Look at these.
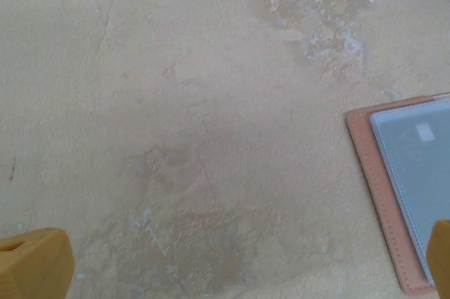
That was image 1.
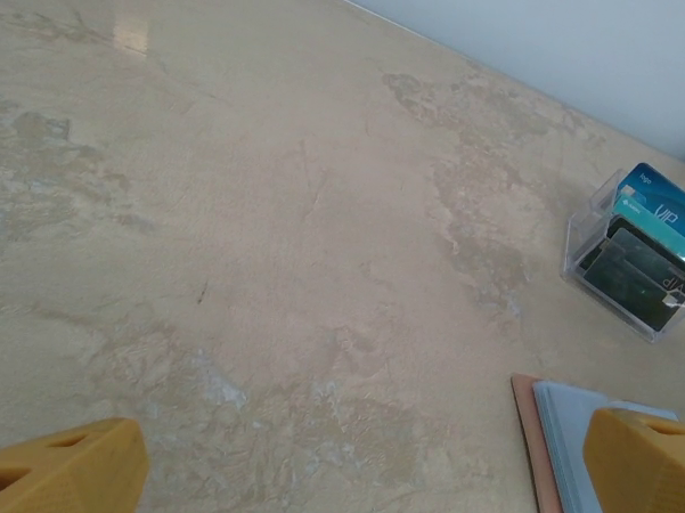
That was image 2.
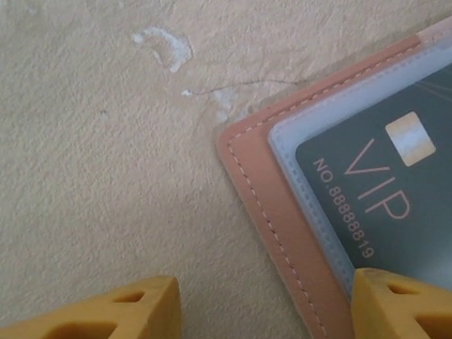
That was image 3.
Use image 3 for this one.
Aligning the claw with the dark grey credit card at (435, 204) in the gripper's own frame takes 4.0 centimetres right and 1.6 centimetres up.
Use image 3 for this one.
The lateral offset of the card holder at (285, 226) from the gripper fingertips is 0.5 centimetres right.
